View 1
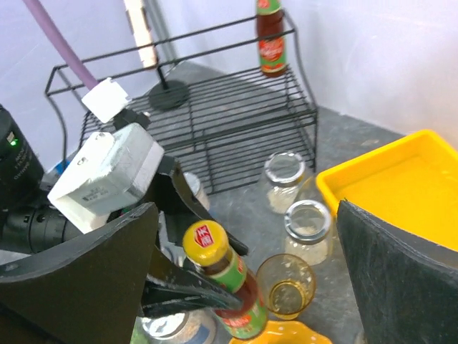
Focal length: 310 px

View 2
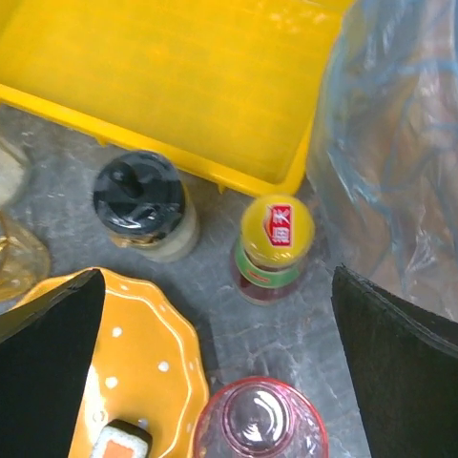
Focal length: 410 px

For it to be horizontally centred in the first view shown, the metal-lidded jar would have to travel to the left.
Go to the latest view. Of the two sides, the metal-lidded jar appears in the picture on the left.
